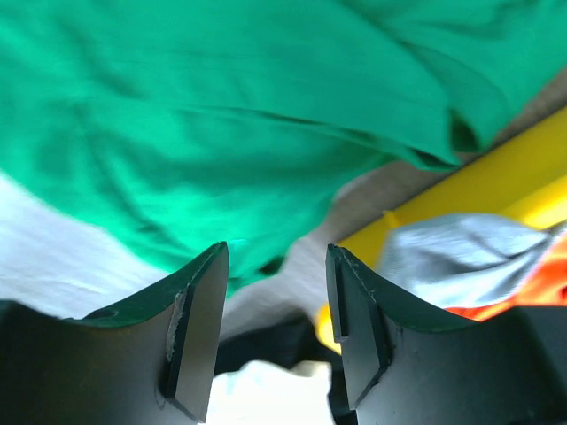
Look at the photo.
1. Give the depth of the grey garment at (455, 260) relative to the camera. (Unit: inches)
6 in.
2. dist the green cloth at (183, 126) to the grey garment at (455, 260), in inches?
5 in.
